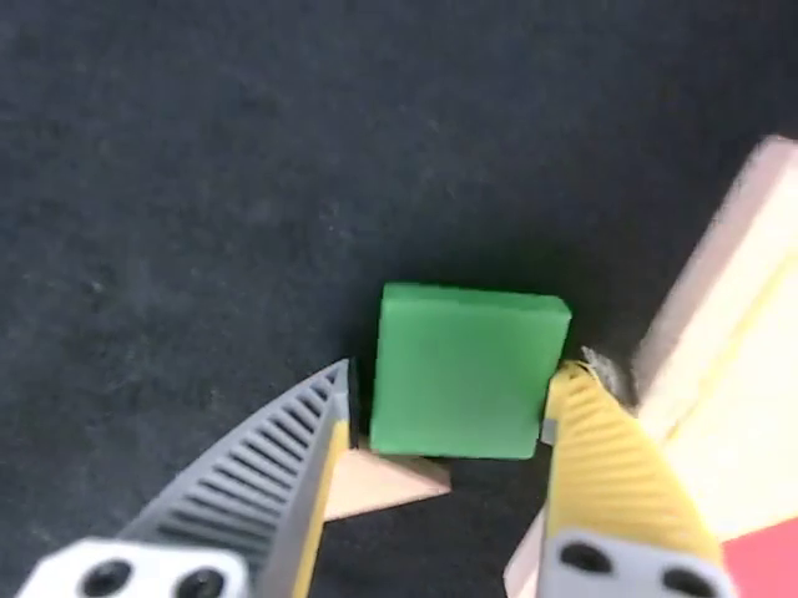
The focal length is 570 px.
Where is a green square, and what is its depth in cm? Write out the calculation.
Pixel: (466, 358)
Edge pixels: (377, 367), (547, 381)
Size in the image = √((547 - 377)² + (381 - 367)²) = 171 px
Physical size ≈ 3.3 cm
Distance = focal length · physical size / size in the image = 570 · 3.3 / 171 = 11.0 cm
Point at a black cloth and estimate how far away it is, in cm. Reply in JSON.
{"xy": [222, 168], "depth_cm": 10.0}
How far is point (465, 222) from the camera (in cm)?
10.5
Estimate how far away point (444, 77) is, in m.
0.094
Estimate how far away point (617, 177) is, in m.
0.101
